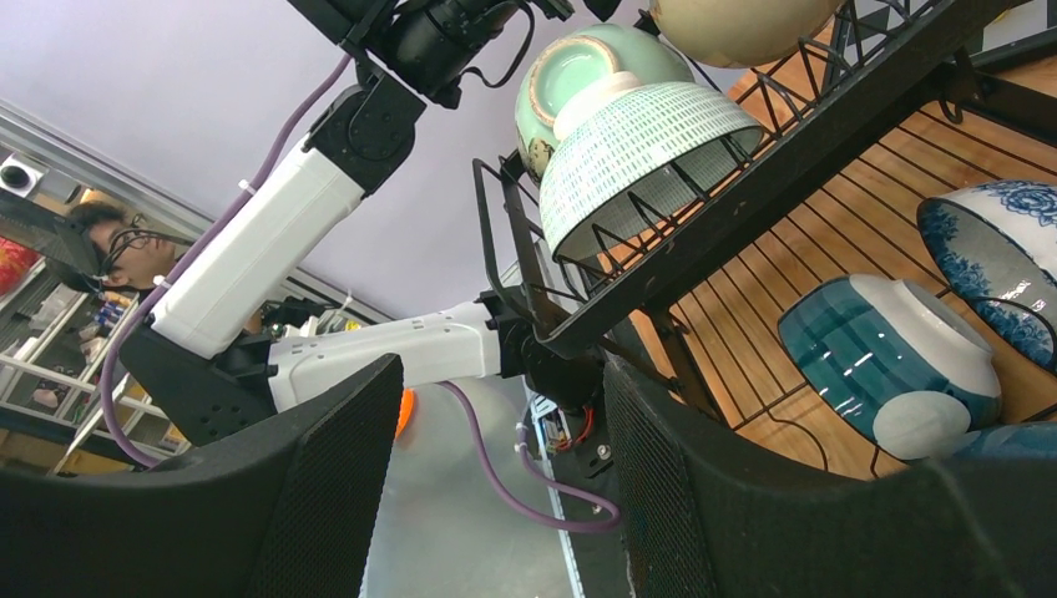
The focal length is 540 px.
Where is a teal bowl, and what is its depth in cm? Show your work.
Pixel: (607, 49)
Edges: (519, 131), (655, 40)
Span in pixels = √((655 - 519)² + (131 - 40)²) = 164 px
True span ≈ 9.4 cm
Depth = focal length × true span / span in pixels = 540 × 9.4 / 164 = 31.0 cm
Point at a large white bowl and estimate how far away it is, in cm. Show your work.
Pixel: (662, 125)
Edges: (543, 223), (728, 100)
Span in pixels = √((728 - 543)² + (223 - 100)²) = 222 px
True span ≈ 9.3 cm
Depth = focal length × true span / span in pixels = 540 × 9.3 / 222 = 22.6 cm
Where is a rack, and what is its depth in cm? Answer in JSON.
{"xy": [871, 111], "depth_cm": 19.3}
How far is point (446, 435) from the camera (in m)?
0.754
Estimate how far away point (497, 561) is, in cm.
55.5
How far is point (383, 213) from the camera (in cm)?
76.1
